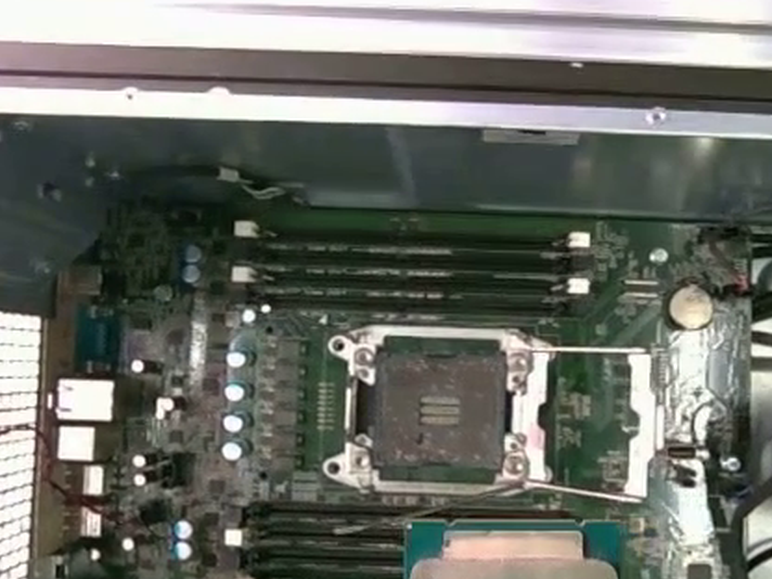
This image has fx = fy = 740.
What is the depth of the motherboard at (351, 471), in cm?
33.7
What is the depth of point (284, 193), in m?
0.33
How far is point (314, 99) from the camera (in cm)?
19.1
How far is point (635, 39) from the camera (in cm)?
36.4
